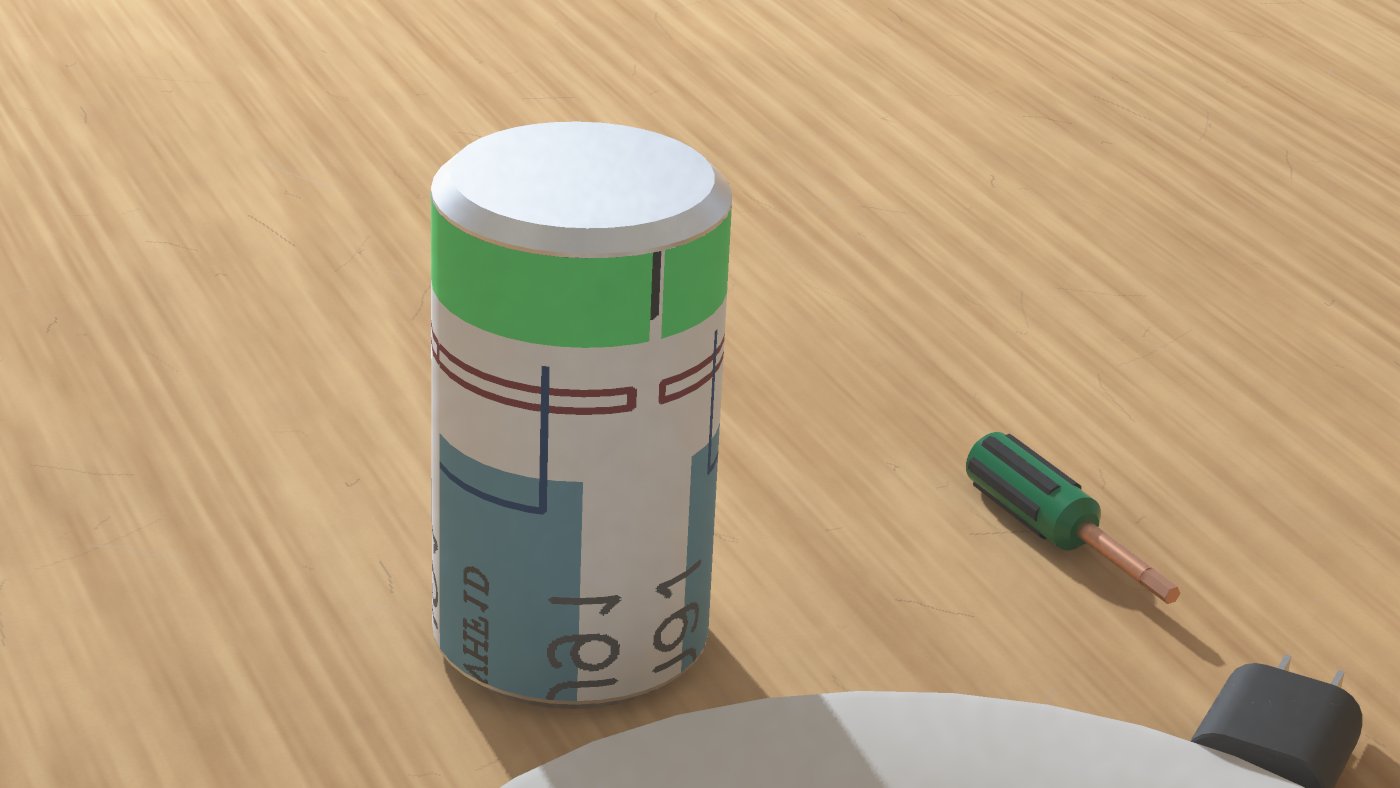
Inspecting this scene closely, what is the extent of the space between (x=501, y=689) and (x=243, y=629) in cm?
7.0

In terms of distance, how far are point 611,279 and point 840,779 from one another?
0.120 m

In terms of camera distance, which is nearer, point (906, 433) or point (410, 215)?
point (906, 433)

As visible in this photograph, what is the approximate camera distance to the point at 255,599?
65.4 centimetres

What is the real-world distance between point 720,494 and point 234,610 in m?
0.135

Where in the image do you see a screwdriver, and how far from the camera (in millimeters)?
[1052,505], 685 millimeters

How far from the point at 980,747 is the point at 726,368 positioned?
0.207m

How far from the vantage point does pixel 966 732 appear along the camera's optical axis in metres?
0.594

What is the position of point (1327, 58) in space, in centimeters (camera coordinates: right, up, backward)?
(23.8, 12.7, -101.7)

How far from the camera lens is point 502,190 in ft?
1.892

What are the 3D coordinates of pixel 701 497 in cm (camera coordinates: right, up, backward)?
(0.0, -2.3, -60.8)

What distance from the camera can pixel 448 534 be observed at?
0.610m

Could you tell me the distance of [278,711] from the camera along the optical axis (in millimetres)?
613

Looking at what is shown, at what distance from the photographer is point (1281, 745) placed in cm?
58.6

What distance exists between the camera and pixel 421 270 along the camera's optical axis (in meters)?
0.820

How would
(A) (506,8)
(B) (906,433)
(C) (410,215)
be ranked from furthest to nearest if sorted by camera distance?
(A) (506,8)
(C) (410,215)
(B) (906,433)

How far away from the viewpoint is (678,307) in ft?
1.886

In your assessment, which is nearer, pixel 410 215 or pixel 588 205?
pixel 588 205
